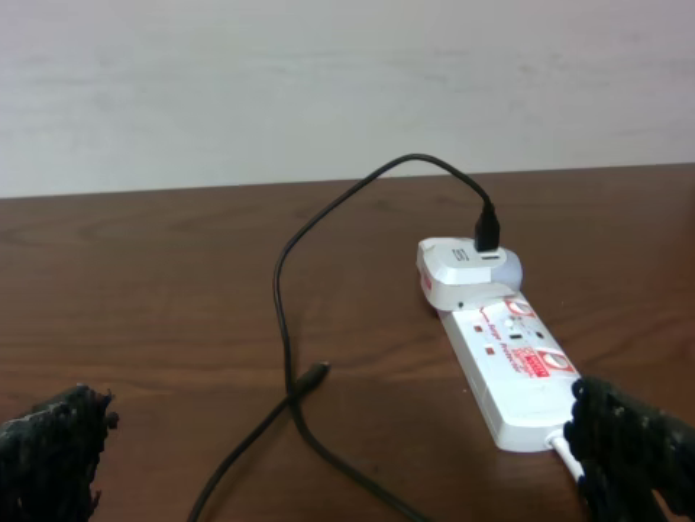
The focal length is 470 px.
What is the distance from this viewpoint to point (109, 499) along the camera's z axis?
25.2cm

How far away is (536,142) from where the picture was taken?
61.8 cm

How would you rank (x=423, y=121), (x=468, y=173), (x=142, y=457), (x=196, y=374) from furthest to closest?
(x=468, y=173)
(x=423, y=121)
(x=196, y=374)
(x=142, y=457)

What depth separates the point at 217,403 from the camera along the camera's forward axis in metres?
0.308

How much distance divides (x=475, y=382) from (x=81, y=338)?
30.0 centimetres

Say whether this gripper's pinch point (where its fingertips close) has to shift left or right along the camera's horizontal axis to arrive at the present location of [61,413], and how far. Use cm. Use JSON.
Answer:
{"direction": "left", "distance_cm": 4.7}

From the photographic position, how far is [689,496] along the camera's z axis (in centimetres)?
6.8

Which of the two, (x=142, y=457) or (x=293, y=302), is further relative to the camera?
(x=293, y=302)

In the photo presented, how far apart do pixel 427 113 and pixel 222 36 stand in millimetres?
257

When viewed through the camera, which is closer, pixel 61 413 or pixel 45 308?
pixel 61 413

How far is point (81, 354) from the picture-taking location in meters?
0.348

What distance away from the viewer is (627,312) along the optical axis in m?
0.383

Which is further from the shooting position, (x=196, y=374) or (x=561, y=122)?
(x=561, y=122)

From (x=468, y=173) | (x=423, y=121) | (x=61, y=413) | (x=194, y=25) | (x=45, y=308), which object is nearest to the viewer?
(x=61, y=413)

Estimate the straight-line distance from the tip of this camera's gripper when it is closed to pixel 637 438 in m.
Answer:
0.055

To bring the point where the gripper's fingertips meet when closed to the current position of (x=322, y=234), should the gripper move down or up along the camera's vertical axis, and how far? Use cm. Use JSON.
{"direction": "up", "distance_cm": 6.3}

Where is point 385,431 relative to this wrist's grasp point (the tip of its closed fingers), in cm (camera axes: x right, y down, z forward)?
(2.8, 7.0, 19.4)

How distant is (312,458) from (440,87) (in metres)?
0.458

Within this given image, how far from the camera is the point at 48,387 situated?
1.048 feet

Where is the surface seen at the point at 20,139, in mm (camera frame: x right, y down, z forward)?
(-390, -145, 539)

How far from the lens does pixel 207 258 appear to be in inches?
18.22

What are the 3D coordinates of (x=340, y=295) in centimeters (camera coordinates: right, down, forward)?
(-0.6, 2.9, 40.8)

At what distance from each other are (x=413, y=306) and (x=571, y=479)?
0.553 feet

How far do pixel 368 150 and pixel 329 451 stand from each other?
413 millimetres

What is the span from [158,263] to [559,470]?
1.239 ft

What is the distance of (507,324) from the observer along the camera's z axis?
33.3 cm

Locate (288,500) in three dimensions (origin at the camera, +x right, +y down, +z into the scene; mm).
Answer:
(-32, 129, 252)
